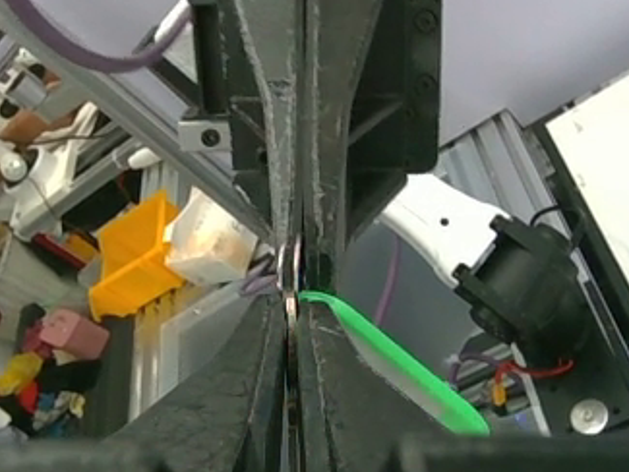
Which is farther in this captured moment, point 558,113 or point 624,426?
point 558,113

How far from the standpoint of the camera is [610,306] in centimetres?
66.0

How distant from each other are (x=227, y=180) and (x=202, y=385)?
2.513 feet

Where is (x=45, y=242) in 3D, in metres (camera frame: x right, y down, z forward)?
(-0.962, 0.024, 2.713)

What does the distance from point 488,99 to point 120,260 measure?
0.549m

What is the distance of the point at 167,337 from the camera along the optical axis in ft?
3.358

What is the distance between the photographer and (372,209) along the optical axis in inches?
8.17

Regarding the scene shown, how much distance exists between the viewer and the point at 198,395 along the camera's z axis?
93 millimetres

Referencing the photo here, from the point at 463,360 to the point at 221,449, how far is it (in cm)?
65.7

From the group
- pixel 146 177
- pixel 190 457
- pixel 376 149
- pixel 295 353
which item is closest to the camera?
pixel 190 457

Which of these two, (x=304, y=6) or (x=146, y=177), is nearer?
(x=304, y=6)

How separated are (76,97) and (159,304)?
1.029 ft

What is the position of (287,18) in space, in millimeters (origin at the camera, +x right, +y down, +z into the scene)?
(-6, -51, 177)

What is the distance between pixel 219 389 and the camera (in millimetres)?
95

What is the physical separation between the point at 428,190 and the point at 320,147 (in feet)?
1.425

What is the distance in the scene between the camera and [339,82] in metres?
0.170

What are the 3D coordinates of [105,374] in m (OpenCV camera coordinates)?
(-0.674, 0.445, 2.457)

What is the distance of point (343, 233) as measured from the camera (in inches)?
6.37

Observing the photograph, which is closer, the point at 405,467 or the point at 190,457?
the point at 405,467

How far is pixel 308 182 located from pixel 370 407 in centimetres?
7.7

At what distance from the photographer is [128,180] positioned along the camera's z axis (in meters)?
1.425

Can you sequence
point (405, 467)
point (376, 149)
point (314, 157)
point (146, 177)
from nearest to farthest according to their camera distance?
point (405, 467) < point (314, 157) < point (376, 149) < point (146, 177)

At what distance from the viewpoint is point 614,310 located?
65.5cm
